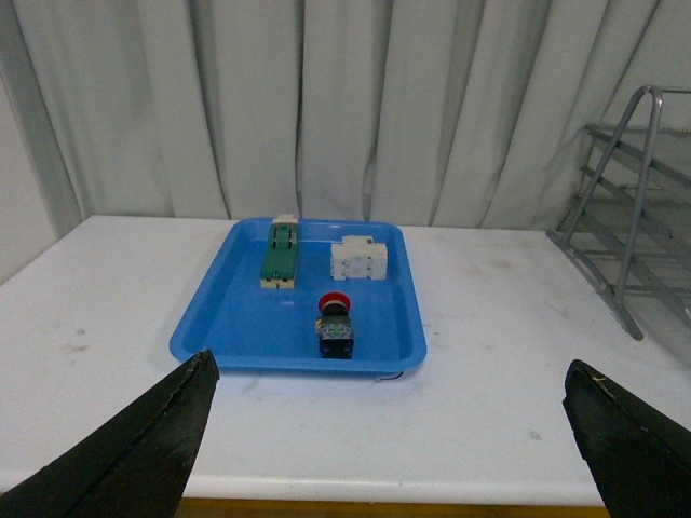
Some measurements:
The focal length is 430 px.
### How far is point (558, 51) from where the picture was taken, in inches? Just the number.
22.7

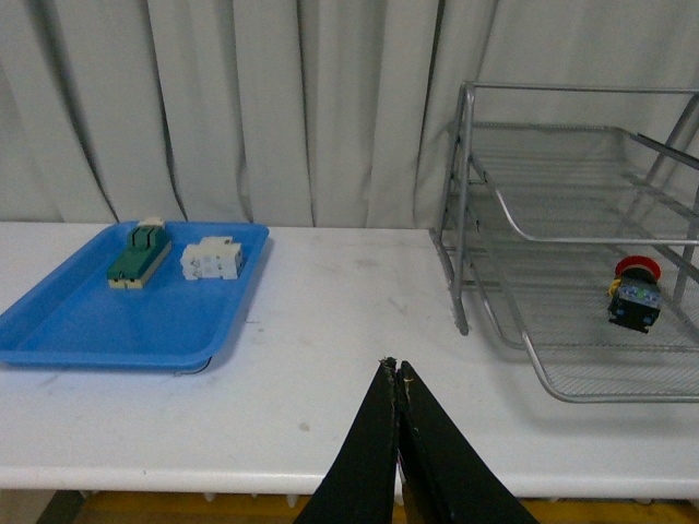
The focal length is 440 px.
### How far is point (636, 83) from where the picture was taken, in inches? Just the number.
24.0

